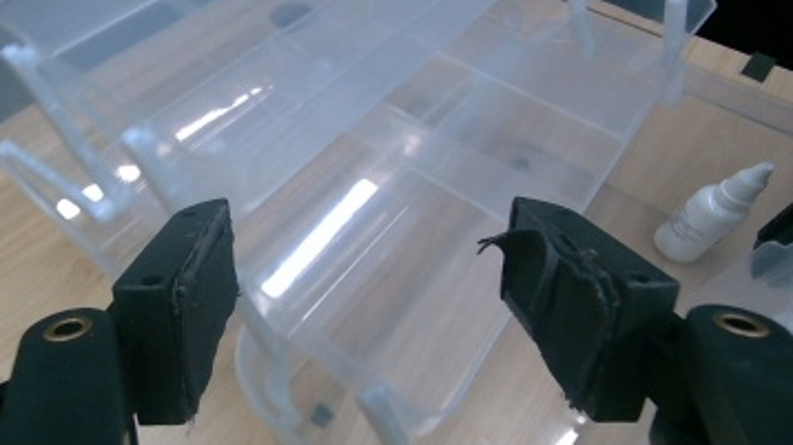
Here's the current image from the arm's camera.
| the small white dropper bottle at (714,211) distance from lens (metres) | 0.297 |
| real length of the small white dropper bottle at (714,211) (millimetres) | 86 |
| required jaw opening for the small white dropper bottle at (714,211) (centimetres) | 3.0 |
